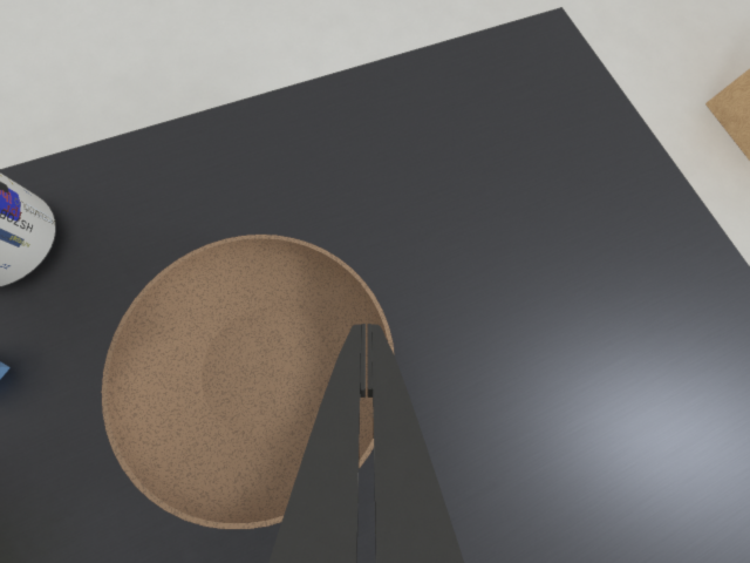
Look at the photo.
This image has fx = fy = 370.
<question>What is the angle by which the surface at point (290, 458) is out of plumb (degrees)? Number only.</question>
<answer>61</answer>
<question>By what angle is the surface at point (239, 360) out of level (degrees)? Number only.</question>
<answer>0</answer>
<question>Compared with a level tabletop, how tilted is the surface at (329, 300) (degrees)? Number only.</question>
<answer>31</answer>
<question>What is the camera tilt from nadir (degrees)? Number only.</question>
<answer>17</answer>
